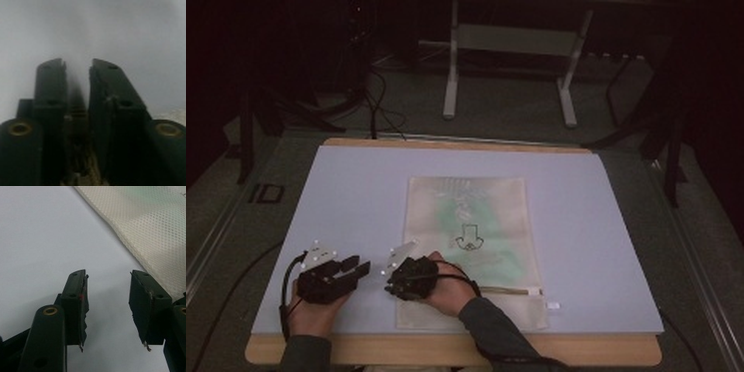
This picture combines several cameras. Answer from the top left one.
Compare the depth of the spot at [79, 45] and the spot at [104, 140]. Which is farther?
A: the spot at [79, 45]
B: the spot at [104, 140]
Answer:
A: the spot at [79, 45]
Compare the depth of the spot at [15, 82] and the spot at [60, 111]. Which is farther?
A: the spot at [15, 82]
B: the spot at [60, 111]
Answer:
A: the spot at [15, 82]
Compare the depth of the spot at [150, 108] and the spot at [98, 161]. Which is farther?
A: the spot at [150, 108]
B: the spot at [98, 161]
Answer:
A: the spot at [150, 108]
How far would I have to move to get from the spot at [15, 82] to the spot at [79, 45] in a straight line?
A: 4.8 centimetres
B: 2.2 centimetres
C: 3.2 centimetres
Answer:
C: 3.2 centimetres
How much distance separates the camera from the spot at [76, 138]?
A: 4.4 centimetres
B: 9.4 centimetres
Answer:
B: 9.4 centimetres
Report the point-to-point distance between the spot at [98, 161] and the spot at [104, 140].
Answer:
0.8 centimetres
